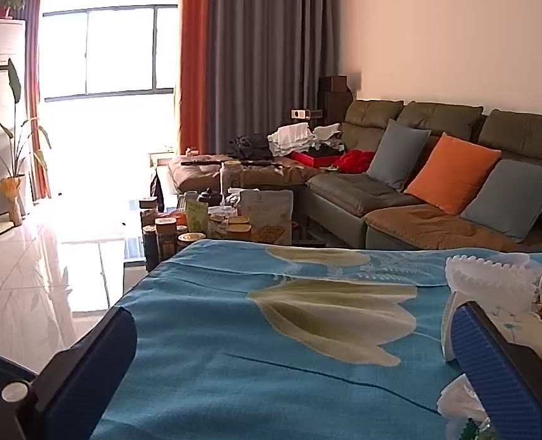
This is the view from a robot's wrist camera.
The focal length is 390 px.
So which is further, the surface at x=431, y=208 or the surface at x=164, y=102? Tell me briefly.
The surface at x=164, y=102 sits farther back.
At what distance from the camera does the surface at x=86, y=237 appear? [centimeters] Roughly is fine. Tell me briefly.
Its depth is about 249 cm.
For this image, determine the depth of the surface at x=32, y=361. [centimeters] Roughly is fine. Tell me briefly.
Estimated at 124 cm.
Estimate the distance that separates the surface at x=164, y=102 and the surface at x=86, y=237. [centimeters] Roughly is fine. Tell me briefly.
About 169 cm.
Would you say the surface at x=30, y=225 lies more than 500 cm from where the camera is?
No.
